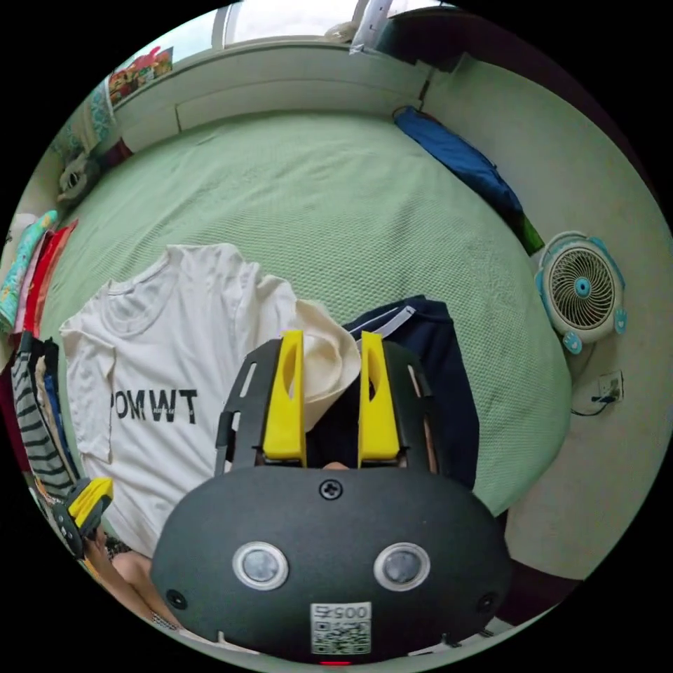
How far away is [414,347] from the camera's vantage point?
8.39 inches

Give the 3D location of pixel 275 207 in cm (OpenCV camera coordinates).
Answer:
(-11.9, -25.0, 30.8)

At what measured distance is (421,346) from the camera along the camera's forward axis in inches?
8.50

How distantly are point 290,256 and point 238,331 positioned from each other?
0.133m

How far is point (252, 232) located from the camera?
0.282 meters

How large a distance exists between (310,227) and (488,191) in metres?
0.613

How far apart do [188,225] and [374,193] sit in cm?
38.9

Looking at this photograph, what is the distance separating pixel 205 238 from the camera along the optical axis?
0.882 ft

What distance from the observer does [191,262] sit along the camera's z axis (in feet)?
0.825

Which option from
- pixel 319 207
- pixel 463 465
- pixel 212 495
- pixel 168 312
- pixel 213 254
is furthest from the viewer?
pixel 319 207

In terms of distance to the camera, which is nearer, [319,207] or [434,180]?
[319,207]

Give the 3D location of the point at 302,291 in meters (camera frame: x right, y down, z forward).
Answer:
(-0.050, -0.067, 0.257)

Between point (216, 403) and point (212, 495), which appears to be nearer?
point (212, 495)

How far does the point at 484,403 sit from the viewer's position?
0.253 meters

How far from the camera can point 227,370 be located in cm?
21.7

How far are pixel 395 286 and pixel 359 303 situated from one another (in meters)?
0.066

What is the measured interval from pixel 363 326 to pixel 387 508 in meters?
0.173

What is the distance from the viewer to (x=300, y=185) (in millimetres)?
338

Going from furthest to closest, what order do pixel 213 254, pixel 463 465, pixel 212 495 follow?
pixel 213 254 → pixel 463 465 → pixel 212 495

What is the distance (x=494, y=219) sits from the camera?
1.340ft

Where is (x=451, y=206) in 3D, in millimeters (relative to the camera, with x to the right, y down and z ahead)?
(284, -339, 380)

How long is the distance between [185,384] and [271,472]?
0.776 ft

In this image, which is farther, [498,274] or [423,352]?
[498,274]
